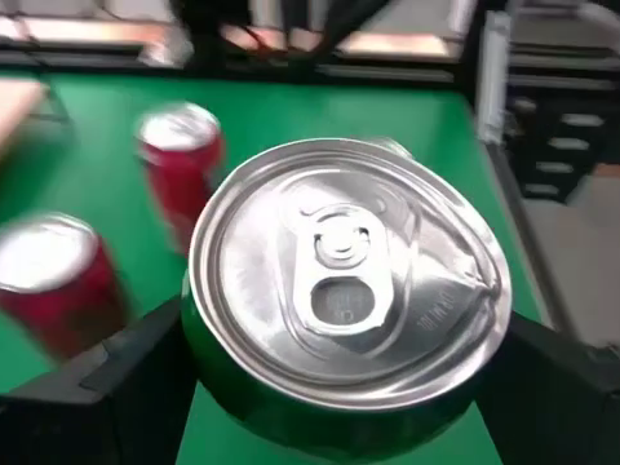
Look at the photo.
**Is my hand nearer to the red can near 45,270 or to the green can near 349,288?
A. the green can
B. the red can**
A

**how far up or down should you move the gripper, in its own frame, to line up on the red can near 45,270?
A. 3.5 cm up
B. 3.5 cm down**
B

